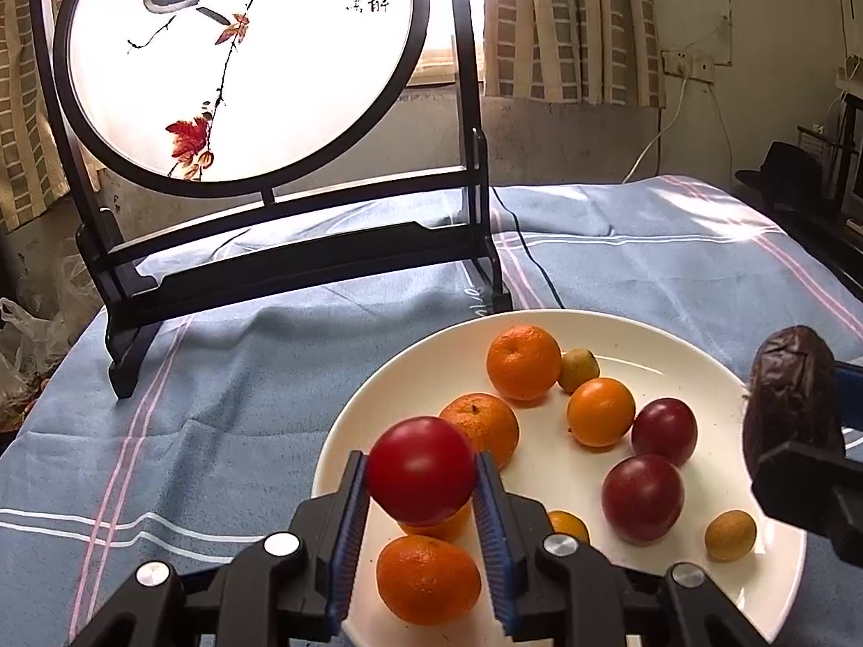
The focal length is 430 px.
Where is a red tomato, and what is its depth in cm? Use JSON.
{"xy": [422, 468], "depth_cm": 10.3}
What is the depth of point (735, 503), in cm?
17.7
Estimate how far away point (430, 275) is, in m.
0.40
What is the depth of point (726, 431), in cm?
20.6
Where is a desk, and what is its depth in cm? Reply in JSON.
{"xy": [202, 402], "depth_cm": 27.5}
